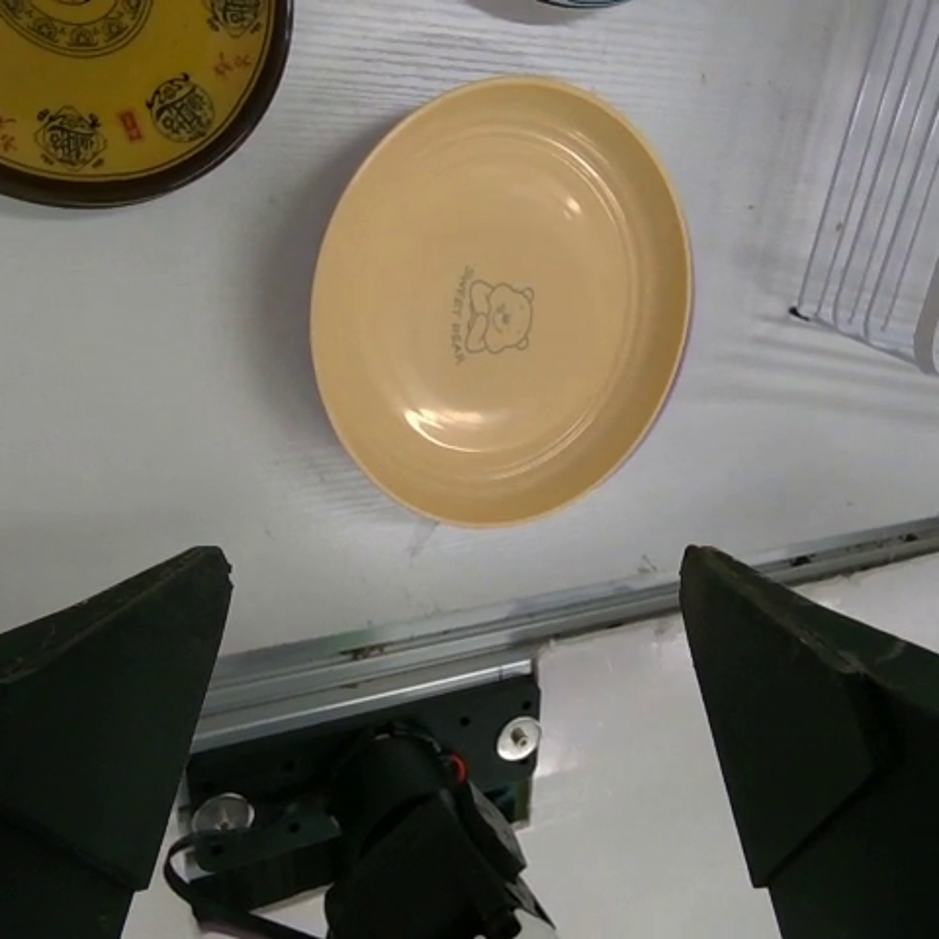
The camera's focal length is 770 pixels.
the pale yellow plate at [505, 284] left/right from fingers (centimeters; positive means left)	-2
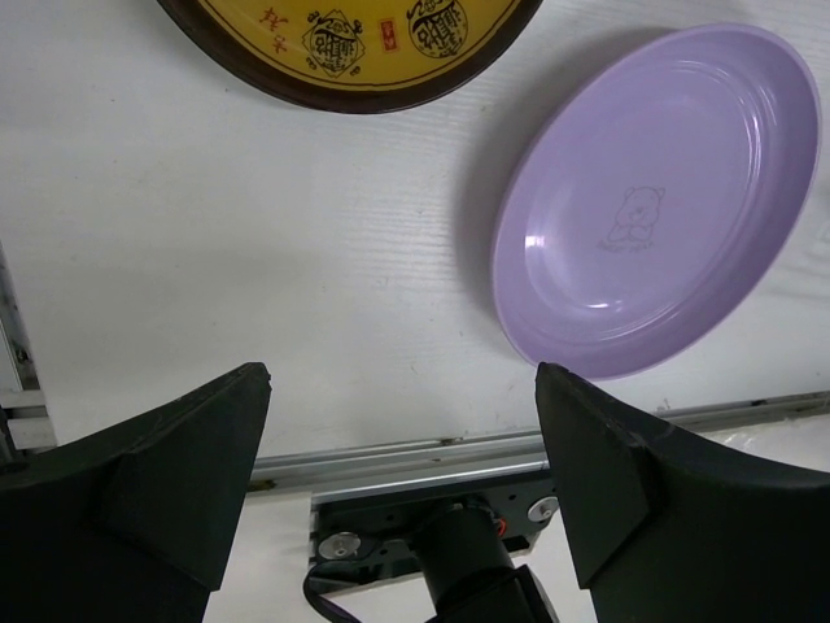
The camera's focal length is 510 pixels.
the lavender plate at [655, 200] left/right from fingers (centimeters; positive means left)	-14
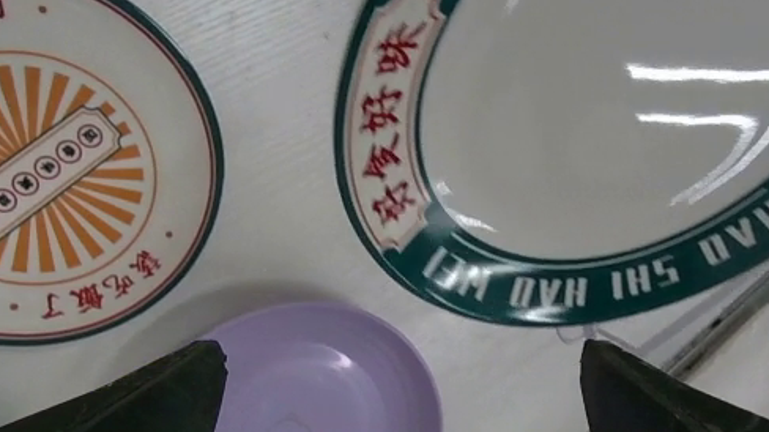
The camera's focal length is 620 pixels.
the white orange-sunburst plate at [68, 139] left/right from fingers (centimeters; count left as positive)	+17
